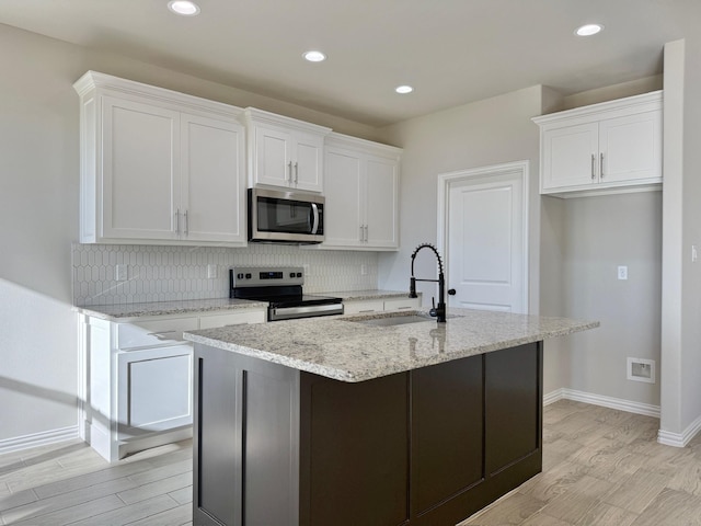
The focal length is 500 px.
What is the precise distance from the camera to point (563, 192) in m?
3.97

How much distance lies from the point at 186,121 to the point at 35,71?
3.15 ft

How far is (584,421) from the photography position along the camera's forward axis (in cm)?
378

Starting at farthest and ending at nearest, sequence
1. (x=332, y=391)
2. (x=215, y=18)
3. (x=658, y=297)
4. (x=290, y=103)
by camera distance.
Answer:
(x=290, y=103) → (x=658, y=297) → (x=215, y=18) → (x=332, y=391)

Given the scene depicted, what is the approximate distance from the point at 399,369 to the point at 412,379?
555 millimetres

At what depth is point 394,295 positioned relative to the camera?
4.76 metres

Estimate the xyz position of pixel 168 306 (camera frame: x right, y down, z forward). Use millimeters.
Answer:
(-1227, 291, 3332)

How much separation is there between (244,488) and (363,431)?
504 mm

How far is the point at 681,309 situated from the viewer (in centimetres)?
327

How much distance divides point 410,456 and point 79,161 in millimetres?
2899

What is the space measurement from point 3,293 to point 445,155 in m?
3.71

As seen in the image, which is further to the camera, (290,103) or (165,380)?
(290,103)

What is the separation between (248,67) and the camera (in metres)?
3.75

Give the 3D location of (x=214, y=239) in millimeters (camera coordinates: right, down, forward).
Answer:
(-1027, -177, 3730)

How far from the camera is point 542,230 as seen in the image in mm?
4098

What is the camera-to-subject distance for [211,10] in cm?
289

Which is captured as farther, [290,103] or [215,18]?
[290,103]

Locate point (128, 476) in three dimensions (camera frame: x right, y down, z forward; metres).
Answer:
(-1.25, 1.20, 2.78)

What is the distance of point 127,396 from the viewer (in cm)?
300

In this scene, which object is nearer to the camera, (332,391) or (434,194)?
(332,391)

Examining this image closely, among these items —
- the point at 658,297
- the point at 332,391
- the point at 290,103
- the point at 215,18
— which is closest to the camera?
the point at 332,391

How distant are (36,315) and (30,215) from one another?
646mm

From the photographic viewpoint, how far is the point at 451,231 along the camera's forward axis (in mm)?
4797
